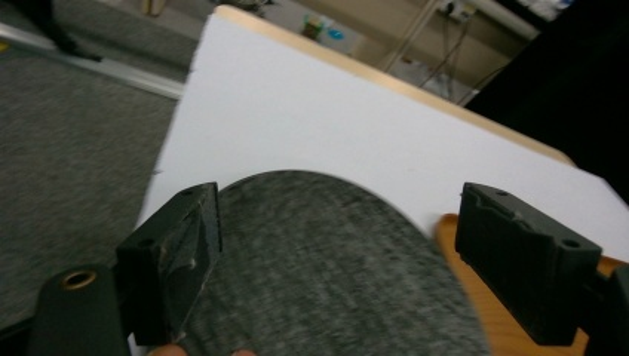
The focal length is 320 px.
**Question:** The point at [162, 95] is less than 200 centimeters from camera, true? Yes or no?
**Answer:** yes

**Question:** Can you tell how much farther the camera is from the point at [316, 27] than from the point at [278, 211] (cm)? Just the number.
**Answer:** 182.0

**Question:** How far does the point at [327, 319] lie from the point of view of this shot (cm)? Just the number.
**Answer:** 18.9

**Question:** Compared with the point at [144, 312], is the point at [174, 159] closer to the camera? Yes or no?
**Answer:** no

